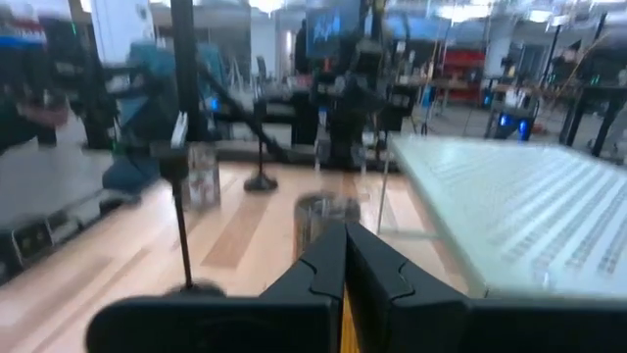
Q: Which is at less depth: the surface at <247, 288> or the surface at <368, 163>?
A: surface at <247, 288>
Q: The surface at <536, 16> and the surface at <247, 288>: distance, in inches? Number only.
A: 193.6
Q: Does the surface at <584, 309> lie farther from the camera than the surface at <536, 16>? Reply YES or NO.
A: NO.
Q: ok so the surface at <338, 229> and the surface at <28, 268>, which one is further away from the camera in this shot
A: surface at <28, 268>
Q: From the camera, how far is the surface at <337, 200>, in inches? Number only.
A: 14.9
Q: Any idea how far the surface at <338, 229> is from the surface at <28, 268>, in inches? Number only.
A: 17.2
